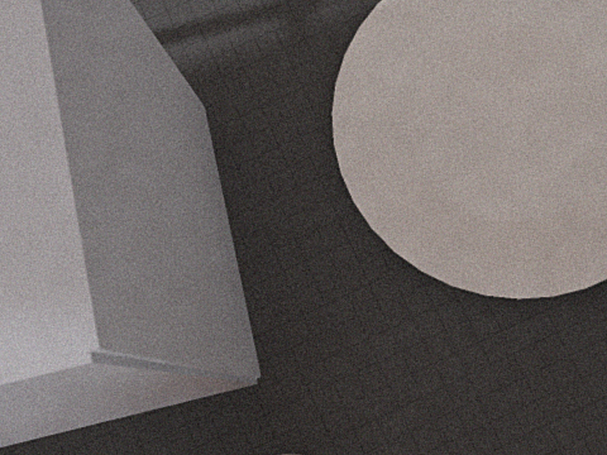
the surface at [4, 70] depth (from camera)	12.1 in
point-to-point distance the surface at [133, 285]–the plate located at [519, 121]	13.3 in
camera depth of the plate located at [519, 121]	23.1 in
the surface at [588, 77] distance from the surface at [4, 70]	16.1 in
the surface at [19, 158]/the surface at [567, 145] closer to camera	the surface at [19, 158]
the surface at [588, 77] depth from viewpoint	23.1 in
Distance (the surface at [4, 20], the surface at [567, 145])	15.2 in
